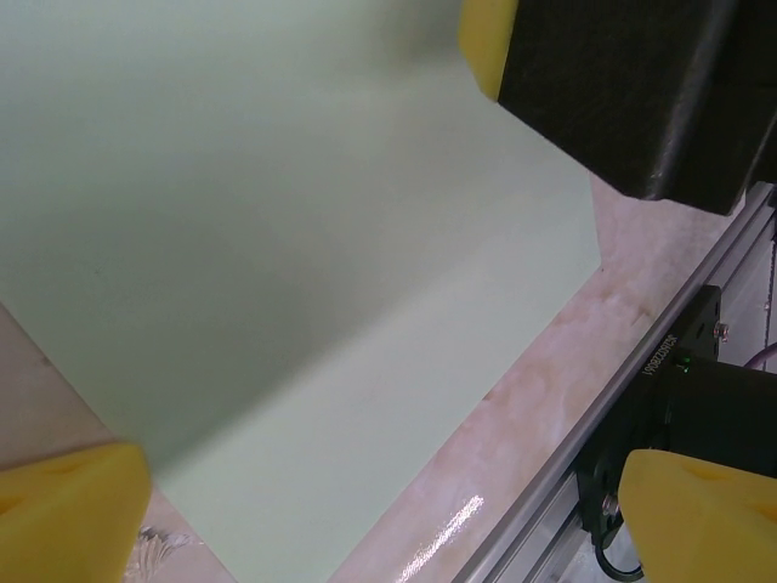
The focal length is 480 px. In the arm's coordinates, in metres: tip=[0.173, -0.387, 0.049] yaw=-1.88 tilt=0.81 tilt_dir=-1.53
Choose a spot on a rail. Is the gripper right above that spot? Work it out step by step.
Rail: pixel (521, 547)
Spot straight below the gripper: (287, 414)
Offset right in the image: about 0.118 m
Offset up in the image: about -0.102 m
Image right, in the arm's axes = (cos(yaw), sin(yaw)) = (cos(-1.88), sin(-1.88)) = (-0.304, -0.953)
Image up, in the arm's axes = (-sin(yaw), cos(yaw)) = (0.953, -0.304)
Move = offset right * image right + offset up * image up = 0.118 * (-0.304, -0.953) + (-0.102) * (0.953, -0.304) = (-0.133, -0.081) m
Goal = tip + move = (0.173, -0.387) + (-0.133, -0.081) = (0.040, -0.468) m
Length of the move = sqrt((-0.133)^2 + (-0.081)^2) = 0.156 m
Lined up (within 0.02 m)? 0.156 >= 0.02, so no
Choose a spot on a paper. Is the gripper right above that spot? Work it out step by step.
Paper: pixel (304, 243)
Spot straight below the gripper: (287, 414)
Offset right in the image: about 0.006 m
Offset up in the image: about 0.042 m
Image right, in the arm's axes = (cos(yaw), sin(yaw)) = (cos(-1.88), sin(-1.88)) = (-0.304, -0.953)
Image up, in the arm's axes = (-sin(yaw), cos(yaw)) = (0.953, -0.304)
Move = offset right * image right + offset up * image up = 0.006 * (-0.304, -0.953) + 0.042 * (0.953, -0.304) = (0.038, -0.018) m
Goal = tip + move = (0.173, -0.387) + (0.038, -0.018) = (0.211, -0.405) m
Length of the move = sqrt(0.038^2 + (-0.018)^2) = 0.042 m
Lined up (within 0.02 m)? 0.042 >= 0.02, so no
